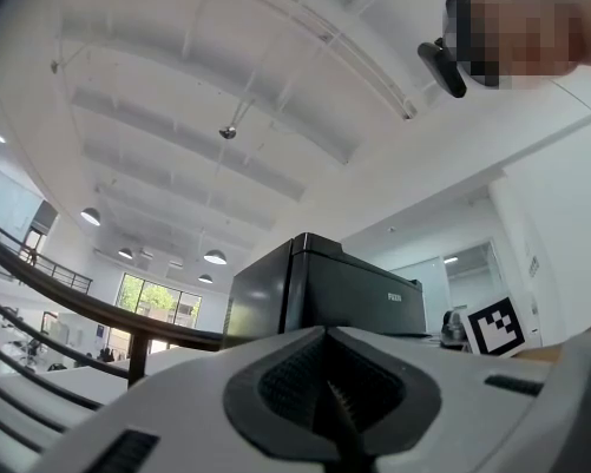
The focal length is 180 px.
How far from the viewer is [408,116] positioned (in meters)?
1.76

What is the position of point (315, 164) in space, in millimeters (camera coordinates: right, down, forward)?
(351, -1361, 3223)

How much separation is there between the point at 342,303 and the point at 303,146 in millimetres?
3037

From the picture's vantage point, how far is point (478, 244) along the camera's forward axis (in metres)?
2.09

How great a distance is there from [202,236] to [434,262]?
6.13m

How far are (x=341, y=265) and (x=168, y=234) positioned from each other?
7010 mm

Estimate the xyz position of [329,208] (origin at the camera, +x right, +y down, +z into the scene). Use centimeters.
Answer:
(53.6, -45.5, 277.3)

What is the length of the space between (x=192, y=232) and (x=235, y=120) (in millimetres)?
3991

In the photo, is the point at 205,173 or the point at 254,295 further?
the point at 205,173

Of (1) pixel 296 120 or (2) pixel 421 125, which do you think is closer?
(2) pixel 421 125

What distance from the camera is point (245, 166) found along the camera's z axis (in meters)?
3.49

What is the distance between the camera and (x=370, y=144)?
235.0cm

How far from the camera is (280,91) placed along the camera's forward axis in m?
2.08

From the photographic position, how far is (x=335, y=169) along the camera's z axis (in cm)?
304.1

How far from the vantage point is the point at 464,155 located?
1073mm

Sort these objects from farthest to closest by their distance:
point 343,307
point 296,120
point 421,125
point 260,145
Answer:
point 260,145, point 296,120, point 421,125, point 343,307

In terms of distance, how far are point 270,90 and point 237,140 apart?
3.788 feet

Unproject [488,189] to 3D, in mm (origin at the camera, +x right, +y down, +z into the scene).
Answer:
(3091, -827, 1842)

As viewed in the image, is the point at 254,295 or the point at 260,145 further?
the point at 260,145

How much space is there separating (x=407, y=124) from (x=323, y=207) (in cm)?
176.3

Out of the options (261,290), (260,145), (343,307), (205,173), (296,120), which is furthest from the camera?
(205,173)

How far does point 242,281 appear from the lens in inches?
16.84

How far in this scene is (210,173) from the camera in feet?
12.06
